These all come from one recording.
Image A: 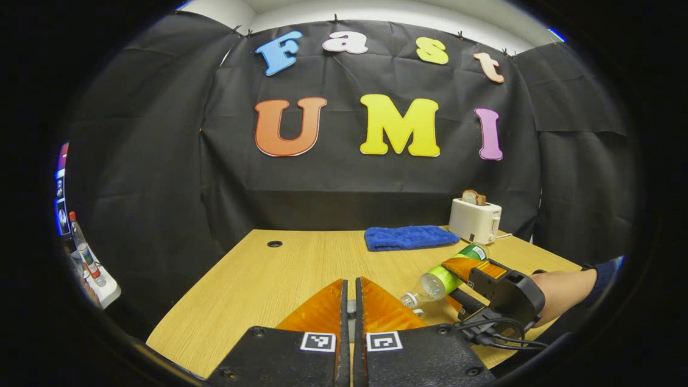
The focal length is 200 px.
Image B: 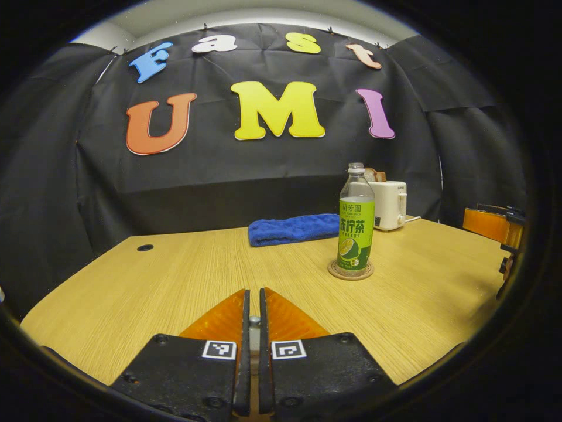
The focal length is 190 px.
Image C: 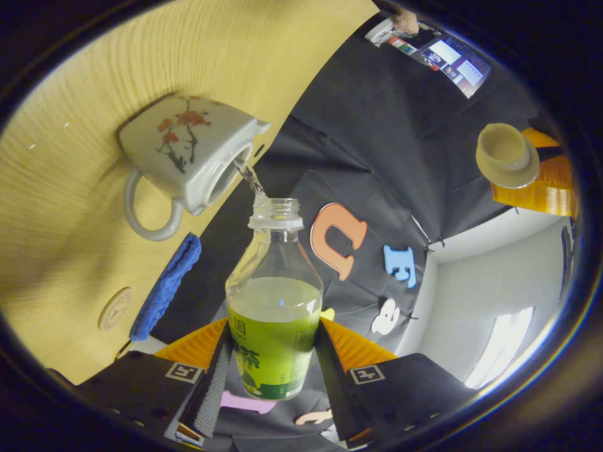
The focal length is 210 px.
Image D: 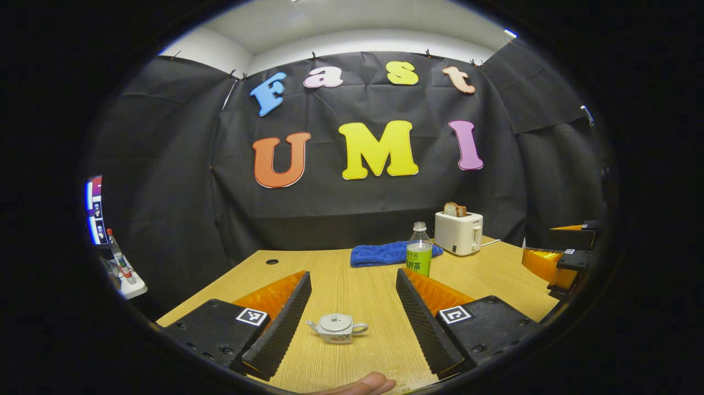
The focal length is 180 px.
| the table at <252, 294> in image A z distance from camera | 32.8 centimeters |
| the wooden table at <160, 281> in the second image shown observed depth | 26.1 centimeters |
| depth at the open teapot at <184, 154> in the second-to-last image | 9.1 centimeters |
